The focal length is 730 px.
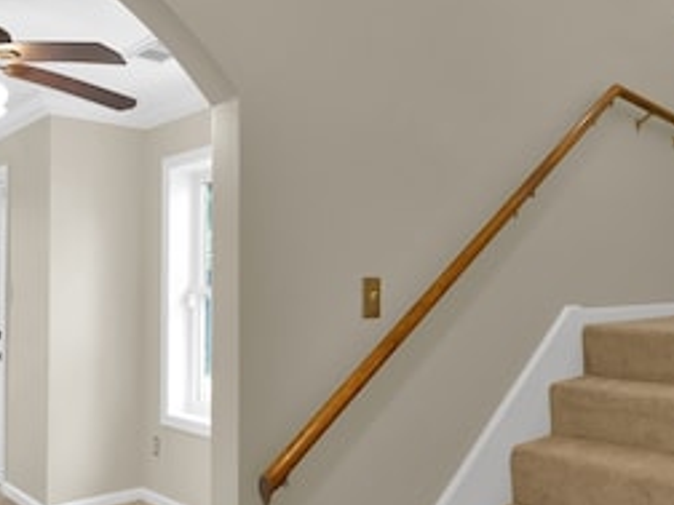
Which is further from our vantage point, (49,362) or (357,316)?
(49,362)

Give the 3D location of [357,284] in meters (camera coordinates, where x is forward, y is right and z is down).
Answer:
(2.11, 0.07, 0.10)

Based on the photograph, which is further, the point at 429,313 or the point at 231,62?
the point at 429,313

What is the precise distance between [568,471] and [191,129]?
130 inches

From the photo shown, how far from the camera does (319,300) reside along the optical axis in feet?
6.66

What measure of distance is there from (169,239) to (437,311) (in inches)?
116

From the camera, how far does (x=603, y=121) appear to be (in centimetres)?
303

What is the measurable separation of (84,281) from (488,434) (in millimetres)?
3320

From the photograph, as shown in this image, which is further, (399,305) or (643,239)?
(643,239)

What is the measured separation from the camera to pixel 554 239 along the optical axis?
2769 mm

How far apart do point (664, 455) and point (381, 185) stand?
127 centimetres

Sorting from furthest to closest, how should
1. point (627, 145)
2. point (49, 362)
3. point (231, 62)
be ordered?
point (49, 362) → point (627, 145) → point (231, 62)

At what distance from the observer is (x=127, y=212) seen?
516cm

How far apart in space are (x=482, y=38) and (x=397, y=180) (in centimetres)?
68

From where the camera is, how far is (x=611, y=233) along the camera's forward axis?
121 inches

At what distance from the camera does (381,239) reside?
2.18 metres

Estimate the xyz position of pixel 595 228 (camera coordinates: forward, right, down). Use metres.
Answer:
(2.97, 1.09, -0.10)

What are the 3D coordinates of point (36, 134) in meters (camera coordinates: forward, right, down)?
(5.06, -1.92, -0.75)

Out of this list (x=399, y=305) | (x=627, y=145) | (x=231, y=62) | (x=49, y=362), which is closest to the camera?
(x=231, y=62)

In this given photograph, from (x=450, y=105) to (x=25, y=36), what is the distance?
2522mm

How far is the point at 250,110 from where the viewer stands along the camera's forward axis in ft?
6.26

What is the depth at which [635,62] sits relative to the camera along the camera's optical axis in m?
3.23

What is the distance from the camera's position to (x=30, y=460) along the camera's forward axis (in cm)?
495
